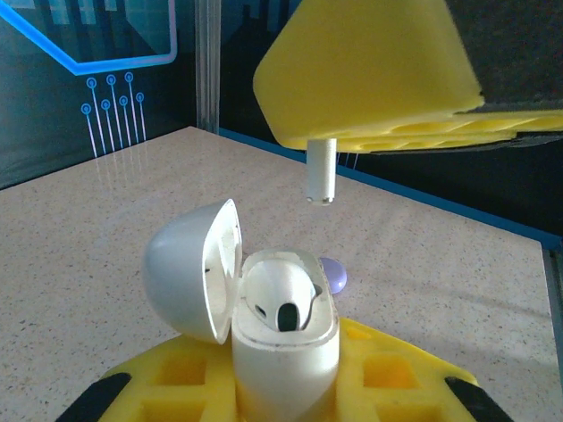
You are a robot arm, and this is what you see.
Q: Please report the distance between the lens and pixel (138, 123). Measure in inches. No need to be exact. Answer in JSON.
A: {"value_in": 26}
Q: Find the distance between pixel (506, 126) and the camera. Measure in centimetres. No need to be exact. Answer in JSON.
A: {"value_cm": 6}
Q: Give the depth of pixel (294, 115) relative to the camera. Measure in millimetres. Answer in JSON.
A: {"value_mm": 67}
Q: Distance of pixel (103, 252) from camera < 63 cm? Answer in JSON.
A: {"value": true}
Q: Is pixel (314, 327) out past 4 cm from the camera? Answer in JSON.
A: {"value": true}
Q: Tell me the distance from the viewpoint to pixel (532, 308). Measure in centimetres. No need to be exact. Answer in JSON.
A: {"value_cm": 40}
